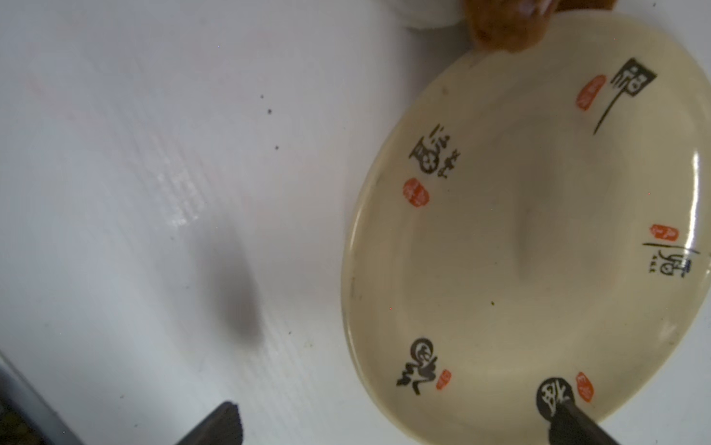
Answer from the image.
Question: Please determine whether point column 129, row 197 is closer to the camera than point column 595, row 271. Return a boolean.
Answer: True

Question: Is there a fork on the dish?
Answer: No, there is no fork on the dish.

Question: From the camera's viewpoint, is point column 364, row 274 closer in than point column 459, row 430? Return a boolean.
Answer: True

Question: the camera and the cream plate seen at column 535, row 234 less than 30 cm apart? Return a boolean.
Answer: True

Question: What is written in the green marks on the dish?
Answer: The marks are black and red, not green.

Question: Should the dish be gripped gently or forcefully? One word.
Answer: Gently

